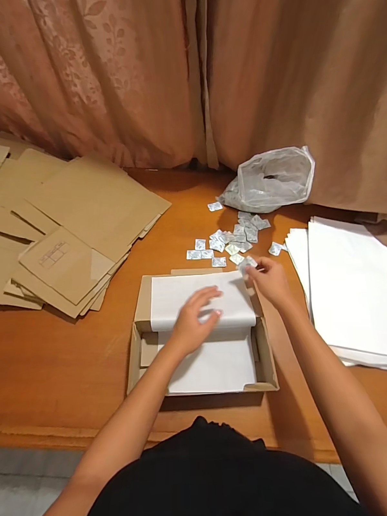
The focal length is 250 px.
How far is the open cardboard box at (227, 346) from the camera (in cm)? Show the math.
Edge pixels: (129, 354), (273, 355)
True size ≈ 31.6 cm
Size in the image = sqrt((273 - 129)^2 + (355 - 354)^2) = 144 px
Depth = focal length * true size / size in the image = 250 * 31.6 / 144 = 54.9 cm
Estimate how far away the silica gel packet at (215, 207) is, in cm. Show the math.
Edge pixels: (208, 209), (222, 204)
True size ≈ 4.5 cm
Size in the image = sqrt((222 - 208)^2 + (209 - 204)^2) = 15 px
Depth = focal length * true size / size in the image = 250 * 4.5 / 15 = 75.0 cm
